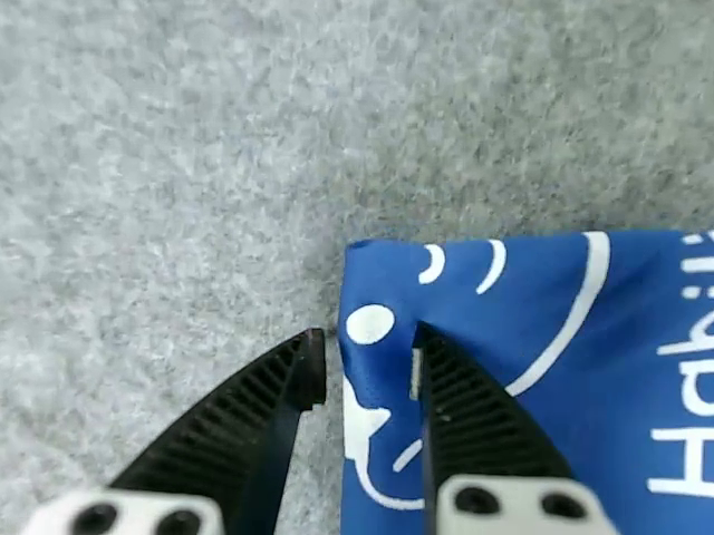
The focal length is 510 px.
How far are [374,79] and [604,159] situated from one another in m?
0.054

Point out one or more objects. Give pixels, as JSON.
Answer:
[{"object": "folded blue shirt", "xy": [536, 333]}]

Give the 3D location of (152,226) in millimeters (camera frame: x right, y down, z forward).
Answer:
(-44, -8, 118)

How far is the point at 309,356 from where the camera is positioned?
0.118 meters

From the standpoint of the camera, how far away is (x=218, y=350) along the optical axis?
129 millimetres

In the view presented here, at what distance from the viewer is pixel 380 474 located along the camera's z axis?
0.129m

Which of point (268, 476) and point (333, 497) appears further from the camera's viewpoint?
point (333, 497)

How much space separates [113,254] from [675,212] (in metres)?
0.131

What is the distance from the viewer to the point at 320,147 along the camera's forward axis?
113mm

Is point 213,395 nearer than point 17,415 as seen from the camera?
Yes

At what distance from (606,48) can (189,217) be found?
0.319ft

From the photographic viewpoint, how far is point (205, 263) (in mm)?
121

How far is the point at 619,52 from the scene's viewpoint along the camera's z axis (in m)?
0.107

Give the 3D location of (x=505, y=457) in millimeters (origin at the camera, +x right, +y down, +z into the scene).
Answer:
(27, 33, 85)

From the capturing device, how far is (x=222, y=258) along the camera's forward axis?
121mm

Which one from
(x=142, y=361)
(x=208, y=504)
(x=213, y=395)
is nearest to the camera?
(x=208, y=504)

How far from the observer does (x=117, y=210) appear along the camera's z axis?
0.383 ft

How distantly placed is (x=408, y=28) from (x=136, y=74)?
58 mm
